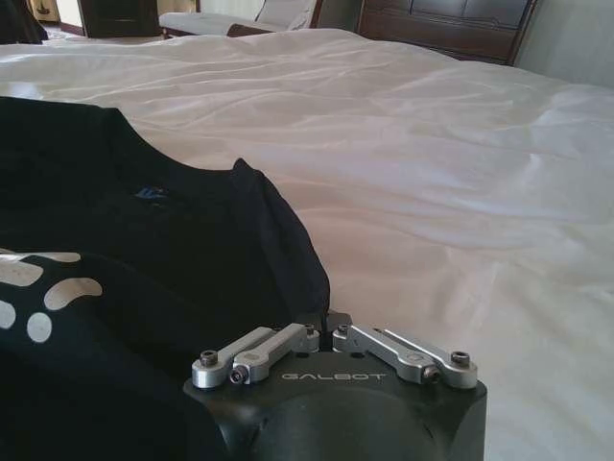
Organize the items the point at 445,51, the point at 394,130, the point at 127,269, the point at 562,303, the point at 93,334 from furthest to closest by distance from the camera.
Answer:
the point at 445,51 > the point at 394,130 > the point at 562,303 > the point at 127,269 > the point at 93,334

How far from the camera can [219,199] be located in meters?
0.322

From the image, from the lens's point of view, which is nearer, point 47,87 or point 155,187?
point 155,187

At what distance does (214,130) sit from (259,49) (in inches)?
25.70

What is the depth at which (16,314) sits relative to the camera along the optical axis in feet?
0.580

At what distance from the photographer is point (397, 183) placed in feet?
1.341

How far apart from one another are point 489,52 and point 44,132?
2.741 m

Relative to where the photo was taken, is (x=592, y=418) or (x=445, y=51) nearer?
(x=592, y=418)

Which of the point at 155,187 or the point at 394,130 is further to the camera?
the point at 394,130

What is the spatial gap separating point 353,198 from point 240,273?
6.21 inches

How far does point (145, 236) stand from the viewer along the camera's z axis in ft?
0.928

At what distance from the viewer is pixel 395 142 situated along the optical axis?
0.480 m

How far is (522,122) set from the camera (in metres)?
0.645

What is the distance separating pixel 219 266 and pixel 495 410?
189 mm

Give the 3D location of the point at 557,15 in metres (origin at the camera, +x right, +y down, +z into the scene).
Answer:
(1.726, -1.467, 2.522)

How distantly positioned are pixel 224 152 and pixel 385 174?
18.1 cm

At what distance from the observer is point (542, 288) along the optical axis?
0.916 feet

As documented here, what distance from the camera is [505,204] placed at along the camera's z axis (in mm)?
395

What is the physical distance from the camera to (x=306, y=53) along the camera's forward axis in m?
1.082

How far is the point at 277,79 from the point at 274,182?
393 mm

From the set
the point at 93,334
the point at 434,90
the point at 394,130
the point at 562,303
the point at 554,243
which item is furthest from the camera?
the point at 434,90

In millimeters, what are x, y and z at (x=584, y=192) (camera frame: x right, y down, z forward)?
(321, -46, 423)

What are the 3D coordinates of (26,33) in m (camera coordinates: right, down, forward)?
(-1.967, -1.422, 2.656)
